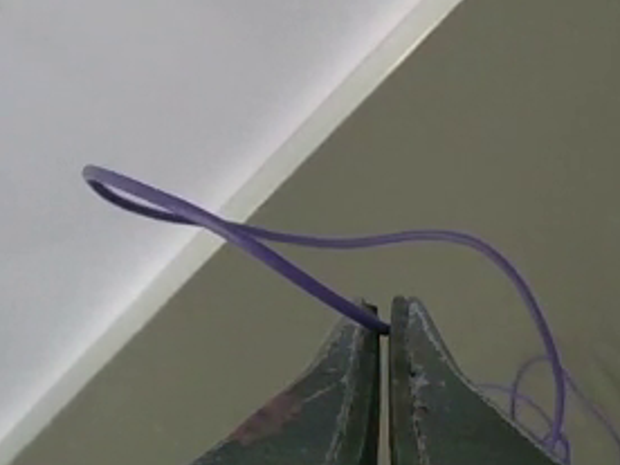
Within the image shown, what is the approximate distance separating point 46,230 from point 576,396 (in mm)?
356

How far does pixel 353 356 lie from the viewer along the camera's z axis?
11.4 centimetres

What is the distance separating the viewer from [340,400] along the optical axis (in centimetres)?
9.9

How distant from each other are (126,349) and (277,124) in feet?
0.67

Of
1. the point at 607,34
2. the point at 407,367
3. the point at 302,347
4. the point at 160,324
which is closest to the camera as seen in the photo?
the point at 407,367

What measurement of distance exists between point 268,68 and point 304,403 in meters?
0.47

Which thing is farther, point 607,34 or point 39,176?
point 39,176

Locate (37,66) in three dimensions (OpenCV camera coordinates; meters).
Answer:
(-0.146, -0.090, 0.489)

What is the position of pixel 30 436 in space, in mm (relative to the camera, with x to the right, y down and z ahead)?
(-217, 160, 723)

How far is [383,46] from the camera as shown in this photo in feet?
1.80

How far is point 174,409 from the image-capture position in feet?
2.02

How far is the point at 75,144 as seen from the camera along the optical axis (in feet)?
1.79

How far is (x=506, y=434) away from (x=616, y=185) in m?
0.36

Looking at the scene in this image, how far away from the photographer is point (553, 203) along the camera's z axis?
1.466 feet

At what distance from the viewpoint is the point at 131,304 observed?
66.7cm

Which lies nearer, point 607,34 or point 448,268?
point 607,34

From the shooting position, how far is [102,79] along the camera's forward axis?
0.51 m
